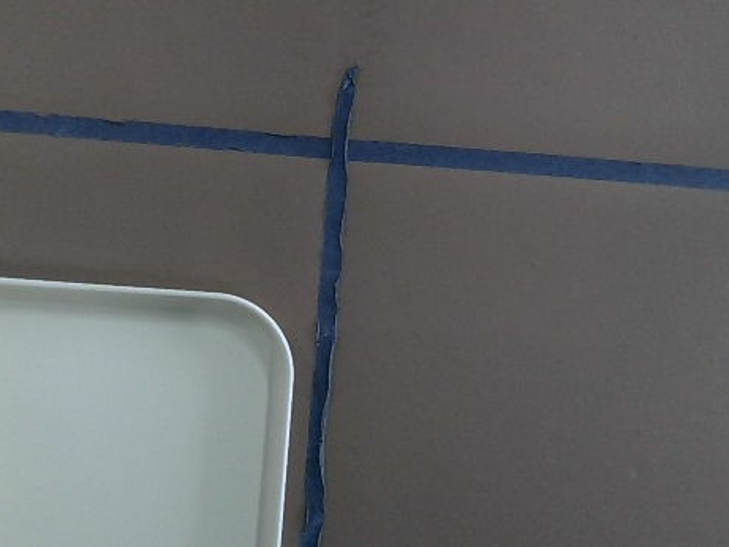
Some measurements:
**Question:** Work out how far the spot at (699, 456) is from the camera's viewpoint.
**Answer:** 0.336 metres

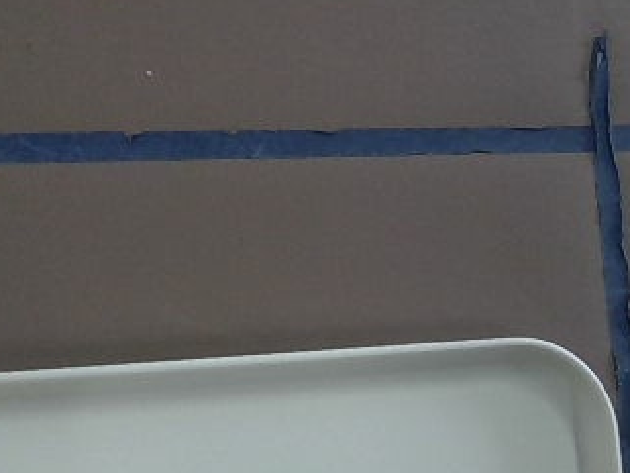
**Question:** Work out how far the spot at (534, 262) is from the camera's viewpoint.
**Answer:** 0.318 metres

